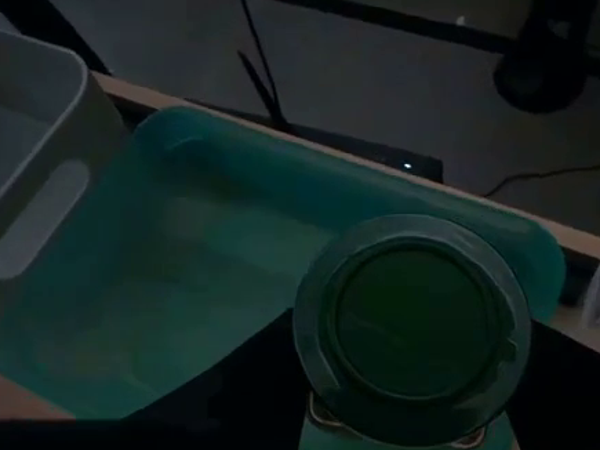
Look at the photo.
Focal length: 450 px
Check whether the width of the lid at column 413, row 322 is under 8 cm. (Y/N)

Y

